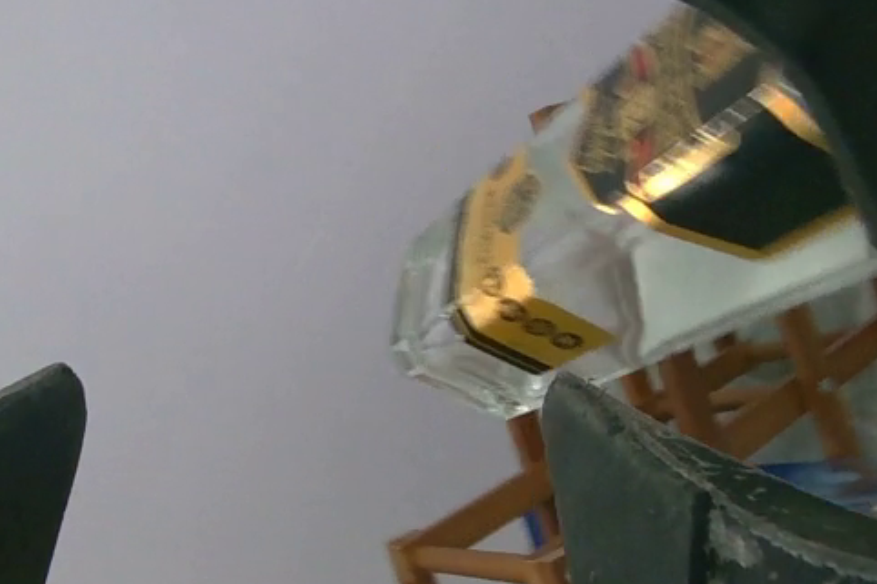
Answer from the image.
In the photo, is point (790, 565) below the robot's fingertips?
yes
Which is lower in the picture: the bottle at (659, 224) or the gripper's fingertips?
the gripper's fingertips
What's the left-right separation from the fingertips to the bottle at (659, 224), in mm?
right by 81
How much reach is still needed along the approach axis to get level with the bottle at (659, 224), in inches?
2
